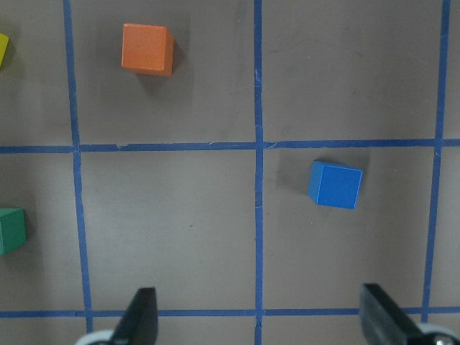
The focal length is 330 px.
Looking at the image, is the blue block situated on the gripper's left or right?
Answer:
right
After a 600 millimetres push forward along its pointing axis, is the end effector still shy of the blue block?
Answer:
No.
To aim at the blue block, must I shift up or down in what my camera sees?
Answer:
up
